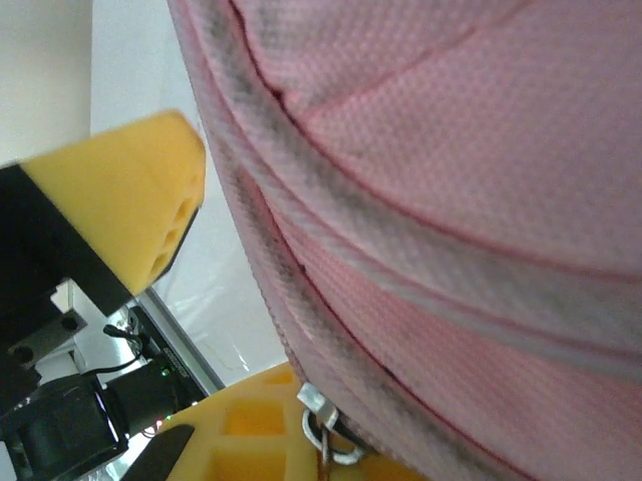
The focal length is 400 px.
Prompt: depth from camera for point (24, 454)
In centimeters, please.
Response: 32.0

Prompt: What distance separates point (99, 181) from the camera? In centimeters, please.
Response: 12.9

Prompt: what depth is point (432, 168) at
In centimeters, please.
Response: 7.0

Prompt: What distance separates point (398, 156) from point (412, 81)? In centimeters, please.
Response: 1.3

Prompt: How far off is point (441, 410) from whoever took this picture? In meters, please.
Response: 0.074

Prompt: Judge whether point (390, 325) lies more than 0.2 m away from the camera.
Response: Nope.

